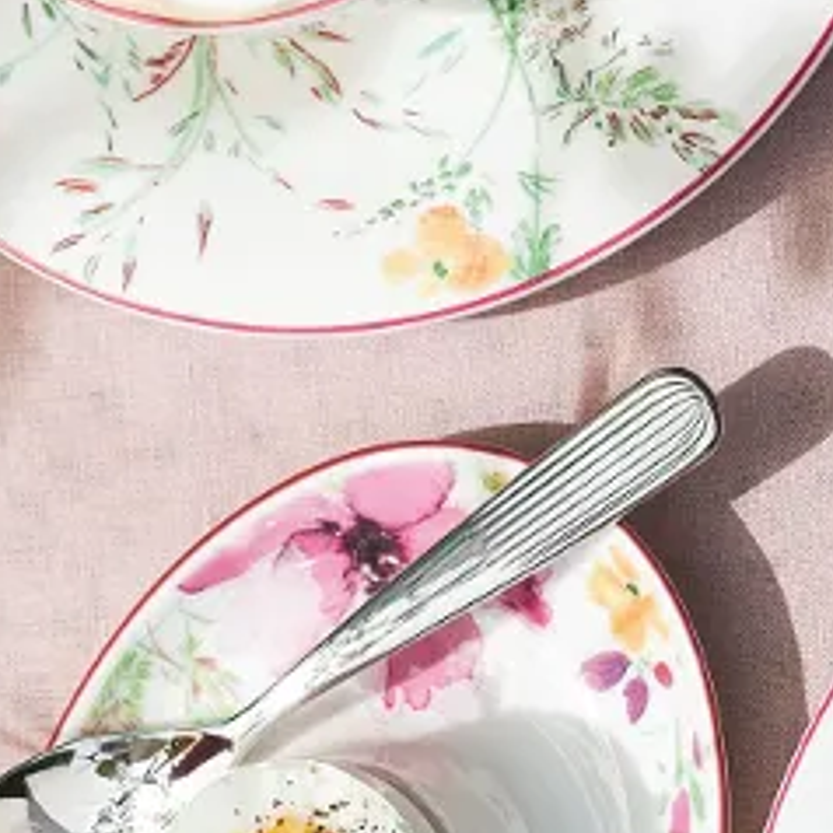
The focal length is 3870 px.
> Give me the range from the camera to the silver spoon at pixel (131, 782). A rough figure will do. Write numbers in words.
fifty-seven centimetres
> how far the silver spoon at pixel (131, 782) from the spoon handle at pixel (512, 533)
A rough figure will do. Write numbers in words.
seven centimetres
> Using depth, how far is the point at (36, 57) from the point at (425, 292)? A rough figure will do. Write numbers in words.
seven centimetres
> what is distance of the spoon handle at pixel (512, 533) to the camera
A rough figure will do. Write numbers in words.
fifty-five centimetres
> Measure the straight-line distance from the point at (246, 558) to the point at (12, 456). A rough figure will do. Write numbers in words.
four centimetres
> Is the point at (36, 57) at less than 100 centimetres from the camera?
yep
> So how far away from us is the point at (12, 456) in this picture? A rough figure will do. Write numbers in words.
fifty-nine centimetres
